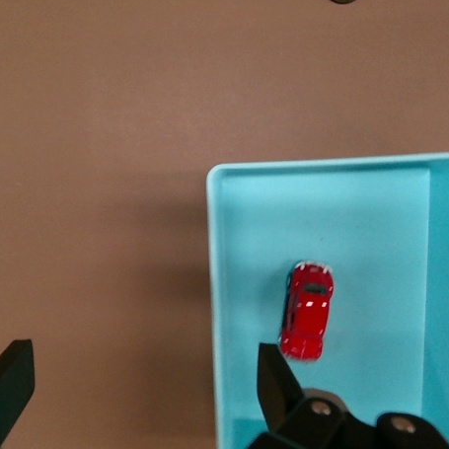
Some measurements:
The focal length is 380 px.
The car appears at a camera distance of 39.7 cm.
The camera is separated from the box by 34.3 cm.
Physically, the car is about 10.7 cm in length.
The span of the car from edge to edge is 4.5 cm.
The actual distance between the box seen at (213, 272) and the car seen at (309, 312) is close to 12.9 cm.
